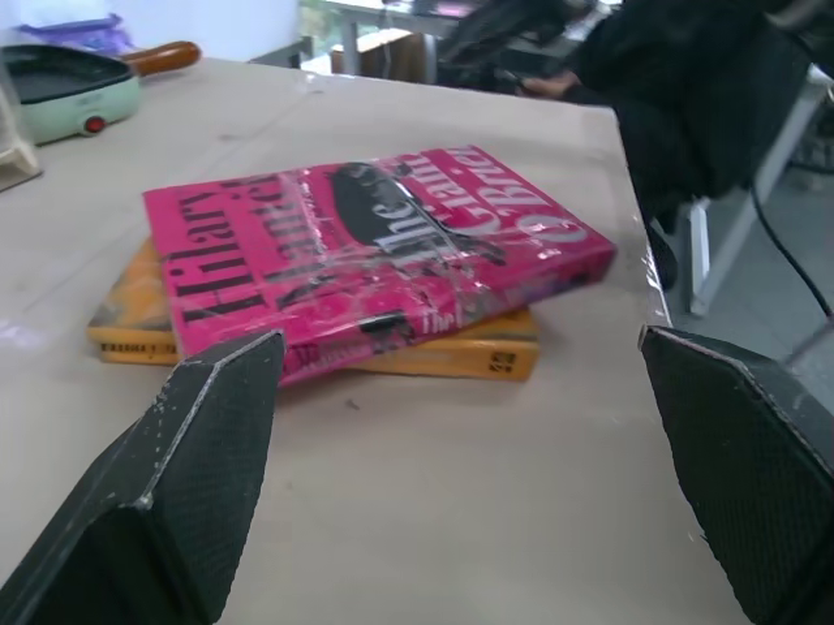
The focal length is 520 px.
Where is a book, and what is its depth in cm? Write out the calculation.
Pixel: (369, 259)
Endpoints: (167, 294), (594, 231)
Size in the image = sqrt((594 - 167)**2 + (294 - 231)**2) = 432 px
Real size ~ 22.4 cm
Depth = focal length * real size / size in the image = 520 * 22.4 / 432 = 27.0 cm
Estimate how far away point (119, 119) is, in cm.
52.4
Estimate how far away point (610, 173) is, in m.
0.52
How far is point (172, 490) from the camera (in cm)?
5.9
